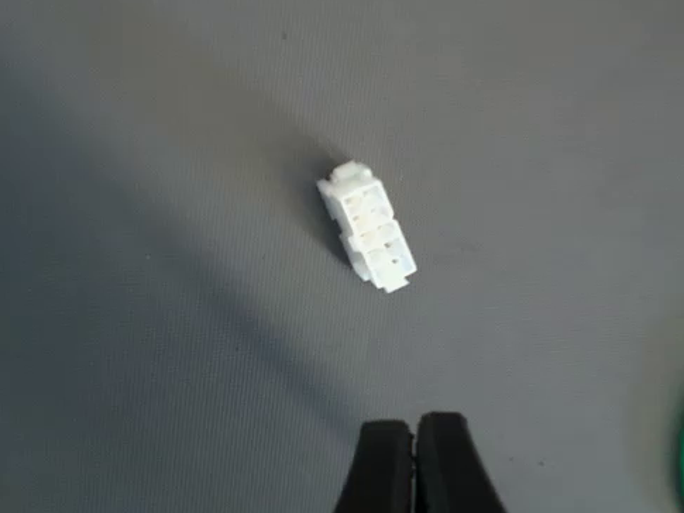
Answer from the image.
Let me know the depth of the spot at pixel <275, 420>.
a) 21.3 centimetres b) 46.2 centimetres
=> a)
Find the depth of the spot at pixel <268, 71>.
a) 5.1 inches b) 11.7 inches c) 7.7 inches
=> c)
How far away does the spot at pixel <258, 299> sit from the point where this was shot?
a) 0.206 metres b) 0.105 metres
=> a)
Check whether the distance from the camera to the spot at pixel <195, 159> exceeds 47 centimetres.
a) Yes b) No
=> b)
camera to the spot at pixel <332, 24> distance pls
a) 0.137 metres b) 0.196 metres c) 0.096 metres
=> b)
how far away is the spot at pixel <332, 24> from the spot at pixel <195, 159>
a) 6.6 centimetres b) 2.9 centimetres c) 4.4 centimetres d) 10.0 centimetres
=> c)
